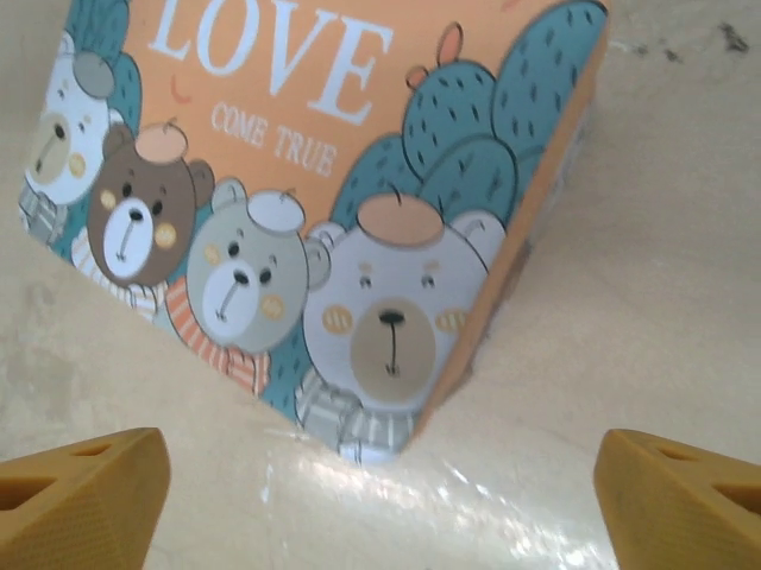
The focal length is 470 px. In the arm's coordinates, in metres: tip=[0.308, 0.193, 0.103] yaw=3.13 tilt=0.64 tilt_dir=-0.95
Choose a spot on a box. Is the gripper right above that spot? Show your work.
Box: pixel (228, 145)
Spot straight below the gripper: (416, 425)
Gap right in the picture ≈ -0.056 m
Gap up in the picture ≈ 0.075 m
Picture right, in the arm's axes = (cos(yaw), sin(yaw)) = (cos(3.13), sin(3.13)) = (-1.000, 0.012)
Picture up, in the arm's axes = (-sin(yaw), cos(yaw)) = (-0.012, -1.000)
Move = gap right × picture right + gap up × picture up = -0.056 × (-1.000, 0.012) + 0.075 × (-0.012, -1.000) = (0.055, -0.076) m
Target = tip + move = (0.308, 0.193) + (0.055, -0.076) = (0.363, 0.117) m
Length of the move = √(0.055² + (-0.076)²) = 0.094 m
Lined up (within 0.02 m)? 0.094 ≥ 0.02, so no
